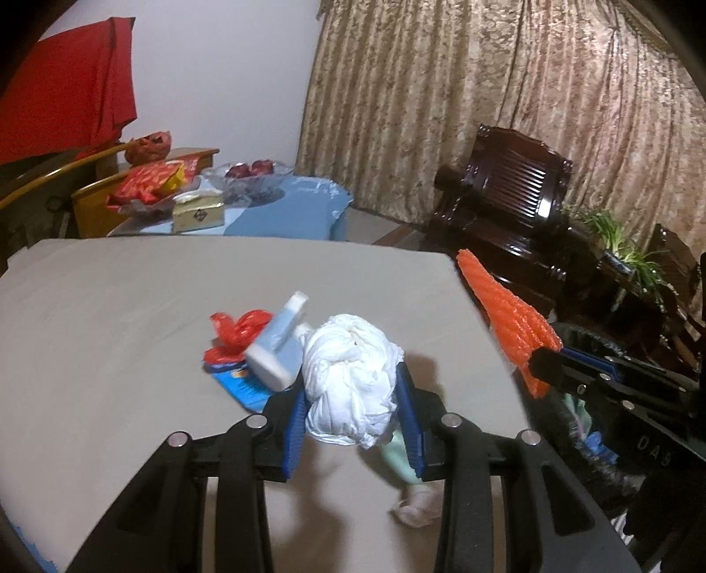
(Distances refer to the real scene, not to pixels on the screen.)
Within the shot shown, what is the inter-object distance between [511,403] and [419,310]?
19.1 cm

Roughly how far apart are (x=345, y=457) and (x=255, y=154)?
2.267 metres

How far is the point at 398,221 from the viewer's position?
2.165m

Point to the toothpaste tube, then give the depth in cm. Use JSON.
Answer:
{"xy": [278, 348], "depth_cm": 22.7}

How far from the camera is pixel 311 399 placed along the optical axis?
0.097 metres

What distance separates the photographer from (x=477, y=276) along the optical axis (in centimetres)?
19.3

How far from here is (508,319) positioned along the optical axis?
15.5cm

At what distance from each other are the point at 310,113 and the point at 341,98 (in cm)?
35.0

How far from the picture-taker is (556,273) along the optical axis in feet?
3.394

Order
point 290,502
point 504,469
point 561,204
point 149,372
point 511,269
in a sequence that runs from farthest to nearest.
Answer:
point 561,204, point 511,269, point 149,372, point 290,502, point 504,469

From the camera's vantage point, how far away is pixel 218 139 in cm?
149.4

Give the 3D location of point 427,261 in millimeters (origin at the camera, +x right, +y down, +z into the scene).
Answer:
(149, -78, 533)

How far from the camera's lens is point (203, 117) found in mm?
1287

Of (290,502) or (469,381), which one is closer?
(290,502)

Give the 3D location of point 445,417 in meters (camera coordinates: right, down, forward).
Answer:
(0.030, 0.038, 0.078)

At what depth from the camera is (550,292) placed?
1.079 meters

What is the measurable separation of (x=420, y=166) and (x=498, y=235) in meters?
0.977

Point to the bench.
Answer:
[110,308]

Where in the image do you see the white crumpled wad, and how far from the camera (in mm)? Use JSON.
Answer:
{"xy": [353, 374], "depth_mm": 101}

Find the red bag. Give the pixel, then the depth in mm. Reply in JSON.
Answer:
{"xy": [238, 330], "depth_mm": 259}

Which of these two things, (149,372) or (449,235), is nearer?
(149,372)
